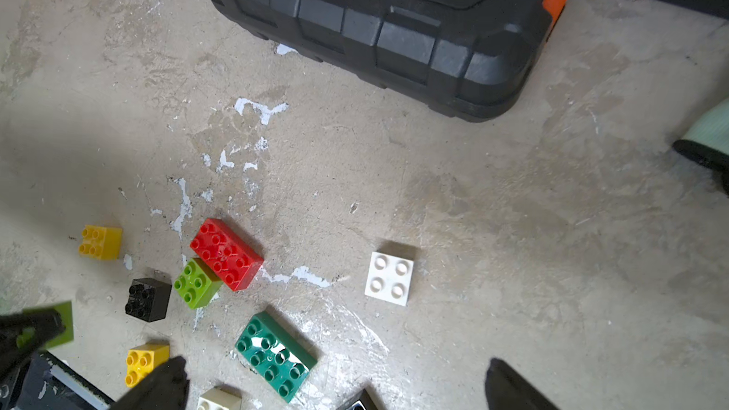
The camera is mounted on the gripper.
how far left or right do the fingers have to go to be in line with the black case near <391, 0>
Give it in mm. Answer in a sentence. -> Measured sideways from the fingers, the position of the black case near <391, 0> is 38 millimetres to the right.
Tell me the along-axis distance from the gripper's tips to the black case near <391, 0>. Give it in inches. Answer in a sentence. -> Depth-wise, along the approach, the black case near <391, 0> lies in front of the fingers by 6.7 inches.
